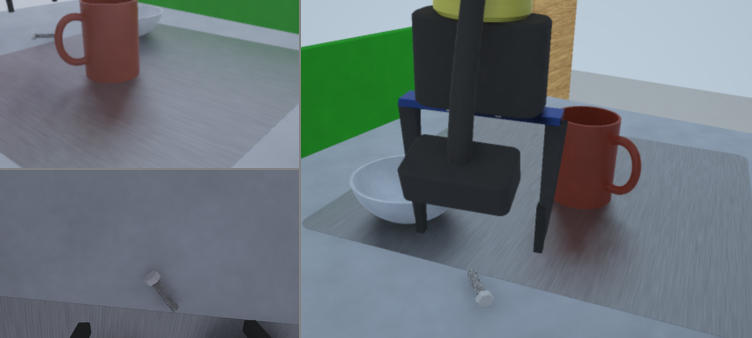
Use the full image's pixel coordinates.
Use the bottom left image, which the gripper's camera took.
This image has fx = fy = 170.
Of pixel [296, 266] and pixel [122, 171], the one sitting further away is pixel [296, 266].
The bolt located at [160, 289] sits 14 cm from the camera.
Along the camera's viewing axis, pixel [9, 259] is 14 cm out.
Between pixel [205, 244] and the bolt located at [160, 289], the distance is 5 cm.
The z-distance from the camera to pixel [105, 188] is 13 cm.
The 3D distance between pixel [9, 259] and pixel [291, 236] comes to 24 cm.
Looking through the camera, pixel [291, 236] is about 14 cm away.
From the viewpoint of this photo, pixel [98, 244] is 14 cm away.
